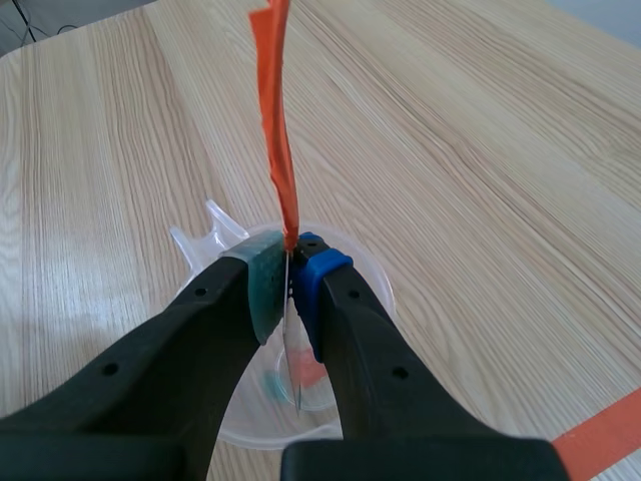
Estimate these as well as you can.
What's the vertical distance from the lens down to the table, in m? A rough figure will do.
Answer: 0.24 metres
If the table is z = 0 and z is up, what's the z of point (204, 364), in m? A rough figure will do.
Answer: 0.16 metres
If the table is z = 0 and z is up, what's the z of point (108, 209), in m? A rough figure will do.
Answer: 0.00 metres
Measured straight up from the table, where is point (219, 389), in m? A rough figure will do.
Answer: 0.15 metres
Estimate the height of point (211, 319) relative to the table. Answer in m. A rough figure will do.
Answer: 0.16 metres
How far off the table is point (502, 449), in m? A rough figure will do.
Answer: 0.18 metres
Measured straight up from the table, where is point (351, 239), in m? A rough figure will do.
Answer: 0.00 metres
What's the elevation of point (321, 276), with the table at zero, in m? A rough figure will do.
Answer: 0.15 metres
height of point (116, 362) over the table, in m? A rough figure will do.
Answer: 0.18 metres
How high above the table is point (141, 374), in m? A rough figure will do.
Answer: 0.18 metres
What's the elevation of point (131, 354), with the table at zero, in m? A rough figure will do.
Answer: 0.17 metres
